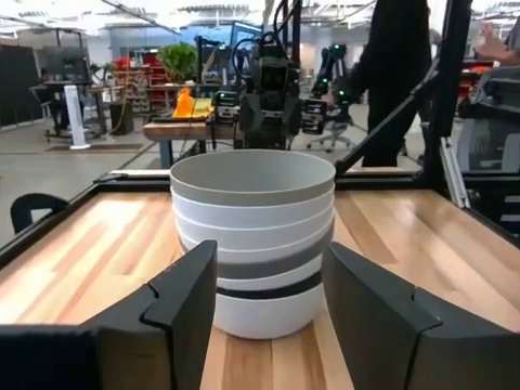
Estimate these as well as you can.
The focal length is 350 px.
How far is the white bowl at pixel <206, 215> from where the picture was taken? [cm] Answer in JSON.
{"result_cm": 28.8}
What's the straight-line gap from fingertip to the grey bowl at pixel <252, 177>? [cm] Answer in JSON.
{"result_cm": 29.8}
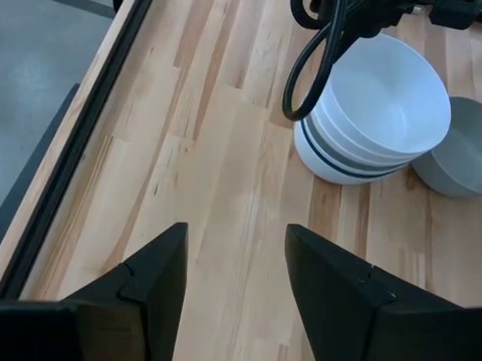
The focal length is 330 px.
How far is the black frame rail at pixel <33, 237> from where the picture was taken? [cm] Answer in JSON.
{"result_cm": 38.0}
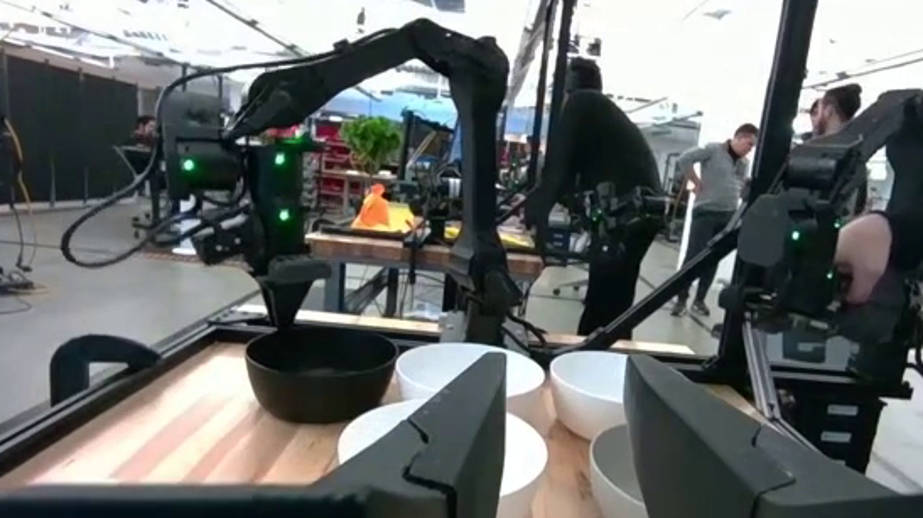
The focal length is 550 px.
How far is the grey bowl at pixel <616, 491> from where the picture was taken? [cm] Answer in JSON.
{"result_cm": 38.2}
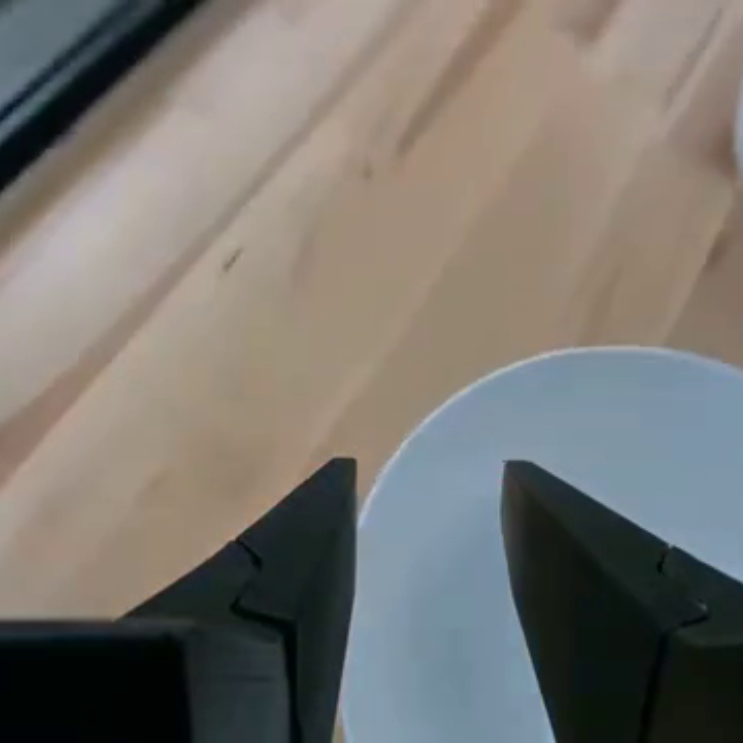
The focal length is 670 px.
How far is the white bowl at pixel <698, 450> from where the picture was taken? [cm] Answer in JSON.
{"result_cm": 21.9}
